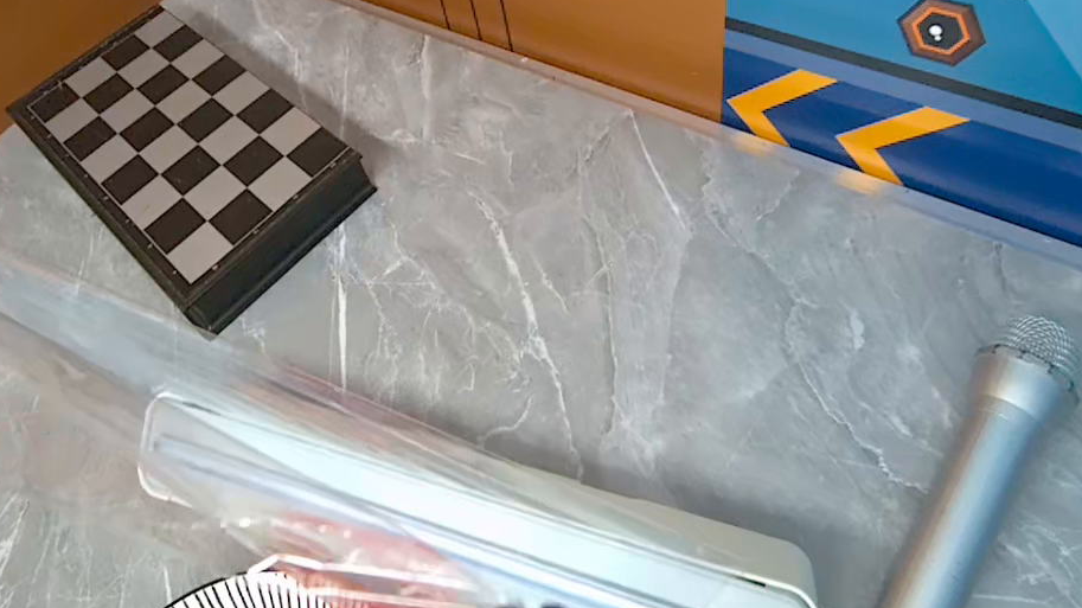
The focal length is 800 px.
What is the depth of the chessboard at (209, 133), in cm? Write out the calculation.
Physical span ≈ 15.7 cm
Endpoints: (108, 225), (266, 83)
Span in the image = √((266 − 108)² + (225 − 83)²) = 212 px
Depth = focal length × physical span / span in the image = 800 × 15.7 / 212 = 59.2 cm
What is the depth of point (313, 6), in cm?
78.7
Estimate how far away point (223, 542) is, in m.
0.473
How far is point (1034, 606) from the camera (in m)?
0.389
